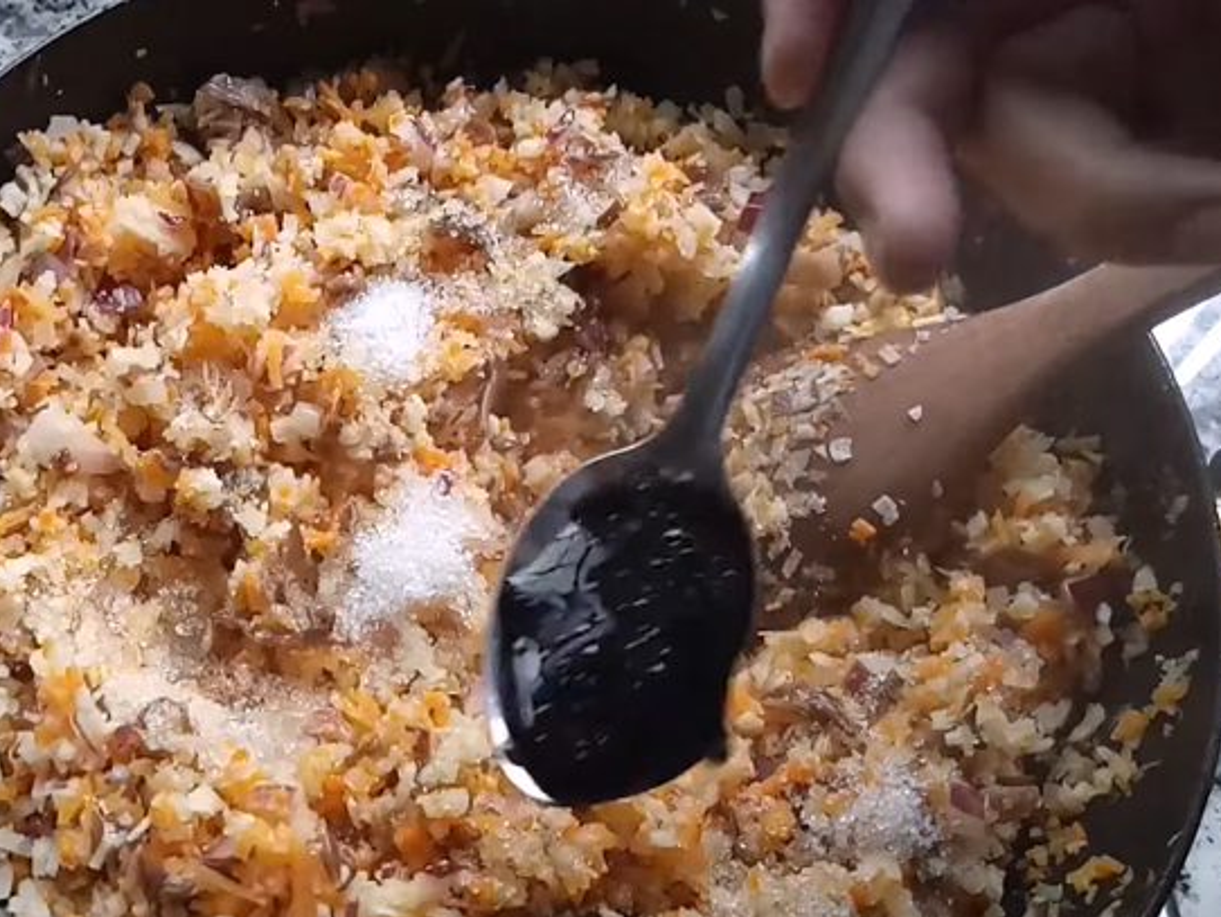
**Not the length, the width: how wide is the spoon bowl @ (618, 629)?**
4 cm

**Estimate the actual length of the white sugar pile @ (413, 557).**
3 cm

**I'm wondering how far the spoon bowl @ (618, 629) is from the white sugar pile @ (413, 557).**
5 cm

**Can you estimate how long the spoon bowl @ (618, 629) is?**
6 cm

